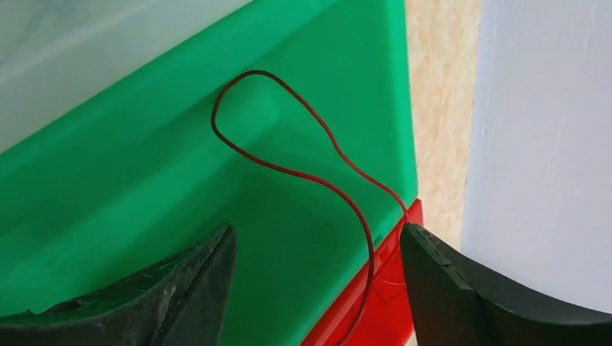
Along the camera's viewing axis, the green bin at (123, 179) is 164 mm out.
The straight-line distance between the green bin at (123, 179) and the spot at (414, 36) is 226 mm.
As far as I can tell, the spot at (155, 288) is 85 mm from the camera.
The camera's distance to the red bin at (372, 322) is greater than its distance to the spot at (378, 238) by 89 mm.
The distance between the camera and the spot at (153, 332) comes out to 79 mm.
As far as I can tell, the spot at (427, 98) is 341 mm from the camera.
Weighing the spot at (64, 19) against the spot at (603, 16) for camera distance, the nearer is the spot at (64, 19).
